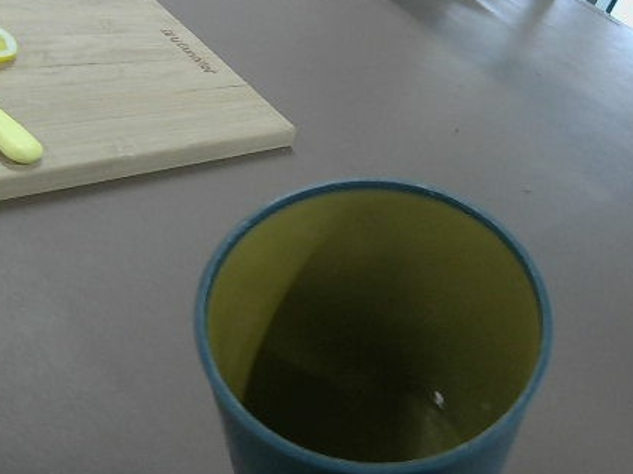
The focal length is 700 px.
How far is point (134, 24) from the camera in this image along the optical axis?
0.573 metres

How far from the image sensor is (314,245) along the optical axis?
18.7 centimetres

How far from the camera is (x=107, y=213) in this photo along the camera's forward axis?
1.360ft

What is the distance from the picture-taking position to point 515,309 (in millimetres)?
166

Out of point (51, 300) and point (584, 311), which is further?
point (584, 311)

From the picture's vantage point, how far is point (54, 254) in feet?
1.239

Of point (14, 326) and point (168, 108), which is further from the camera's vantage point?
point (168, 108)

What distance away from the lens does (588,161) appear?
0.705m

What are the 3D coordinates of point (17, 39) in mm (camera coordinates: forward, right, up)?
(495, -212, 140)

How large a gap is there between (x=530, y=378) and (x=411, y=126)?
510 millimetres

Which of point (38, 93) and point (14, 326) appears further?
point (38, 93)

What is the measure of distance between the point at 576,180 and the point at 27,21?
1.629 feet

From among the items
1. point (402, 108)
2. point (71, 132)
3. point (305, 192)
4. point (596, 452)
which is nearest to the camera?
point (305, 192)

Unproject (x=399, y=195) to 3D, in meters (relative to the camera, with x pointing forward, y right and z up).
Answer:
(0.177, 0.021, 0.011)

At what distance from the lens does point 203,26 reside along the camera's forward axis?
0.651 metres

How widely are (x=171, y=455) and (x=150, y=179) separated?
19.8cm

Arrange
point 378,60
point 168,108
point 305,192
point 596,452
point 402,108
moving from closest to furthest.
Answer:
point 305,192 < point 596,452 < point 168,108 < point 402,108 < point 378,60

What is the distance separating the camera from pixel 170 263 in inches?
15.73

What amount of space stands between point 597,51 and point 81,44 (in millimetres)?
805

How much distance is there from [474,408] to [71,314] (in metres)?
0.228

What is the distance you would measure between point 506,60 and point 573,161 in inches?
8.91

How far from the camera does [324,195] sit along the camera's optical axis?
178 millimetres

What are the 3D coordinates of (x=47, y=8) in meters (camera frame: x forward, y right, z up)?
(0.549, -0.212, 0.181)
